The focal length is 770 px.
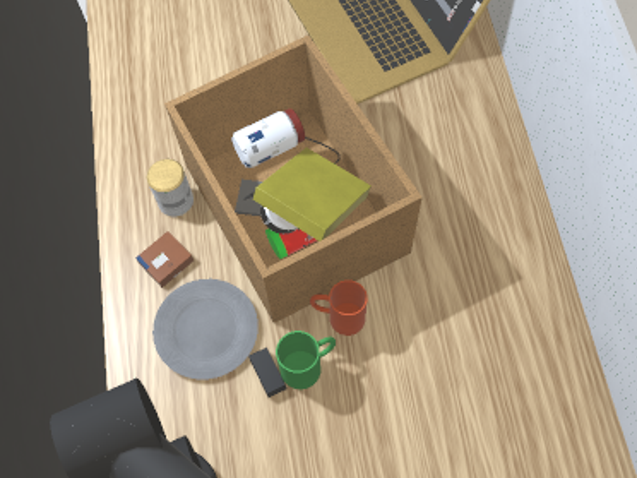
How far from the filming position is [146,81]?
5.611ft

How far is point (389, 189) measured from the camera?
140.6 centimetres

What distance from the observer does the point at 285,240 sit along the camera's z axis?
4.790 feet

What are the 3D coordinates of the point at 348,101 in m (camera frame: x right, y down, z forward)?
(0.051, -0.243, 1.401)

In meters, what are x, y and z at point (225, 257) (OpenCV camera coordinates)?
(-0.186, 0.038, 1.516)

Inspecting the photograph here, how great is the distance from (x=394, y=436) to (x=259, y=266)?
39.2cm

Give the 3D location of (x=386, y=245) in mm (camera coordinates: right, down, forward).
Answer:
(121, 14, 1413)

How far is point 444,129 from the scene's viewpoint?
1.631 m

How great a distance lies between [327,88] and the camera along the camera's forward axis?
4.807ft

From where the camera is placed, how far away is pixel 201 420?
1374 millimetres

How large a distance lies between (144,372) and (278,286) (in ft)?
1.061

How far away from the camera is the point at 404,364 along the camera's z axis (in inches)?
55.63

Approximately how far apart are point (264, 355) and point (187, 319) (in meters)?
0.175

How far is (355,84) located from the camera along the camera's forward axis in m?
1.672

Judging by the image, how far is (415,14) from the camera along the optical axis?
1.749 m
